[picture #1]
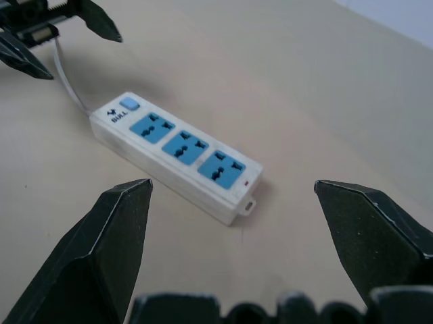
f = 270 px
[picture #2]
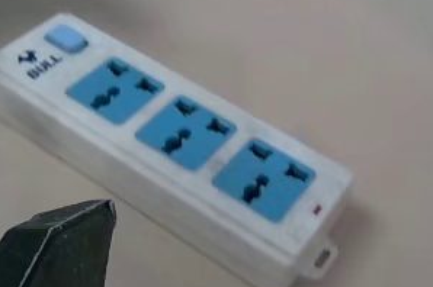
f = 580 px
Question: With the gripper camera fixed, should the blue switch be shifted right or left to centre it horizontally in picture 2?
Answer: Right.

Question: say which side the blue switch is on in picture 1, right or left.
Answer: Left.

